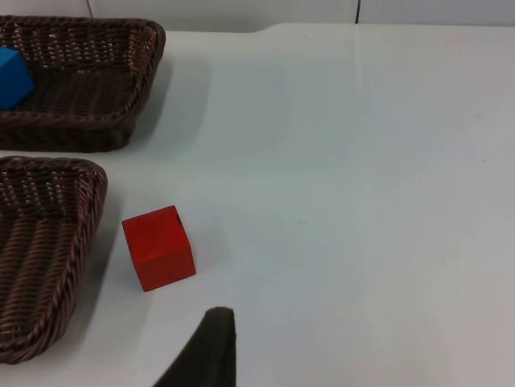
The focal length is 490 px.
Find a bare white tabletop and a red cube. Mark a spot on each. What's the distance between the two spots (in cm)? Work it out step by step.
Bare white tabletop: at (361, 201), depth ≈ 50.0 cm
Red cube: at (158, 248), depth ≈ 41.0 cm
Difference in the image plane ≈ 19.4 cm
Depth difference = 50.0 − 41.0 = 9.0 cm
Total distance = √(difference in the image plane² + depth difference²) = √(19.4² + 9.0²) = 21.4 cm
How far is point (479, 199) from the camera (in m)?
0.496
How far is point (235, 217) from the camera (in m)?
0.491
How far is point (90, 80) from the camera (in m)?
0.618
